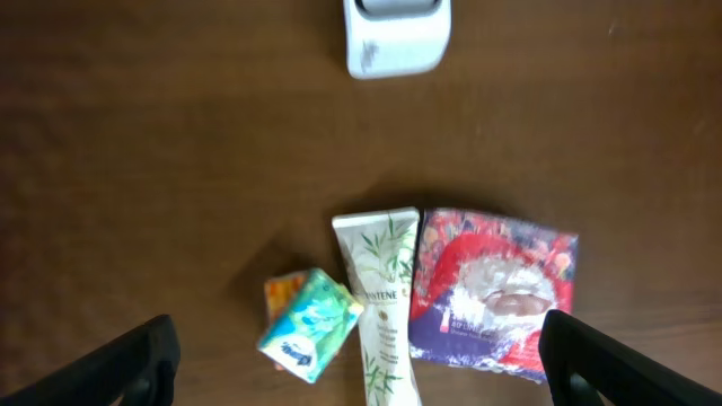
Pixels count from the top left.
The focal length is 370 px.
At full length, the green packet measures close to 0.08 m.
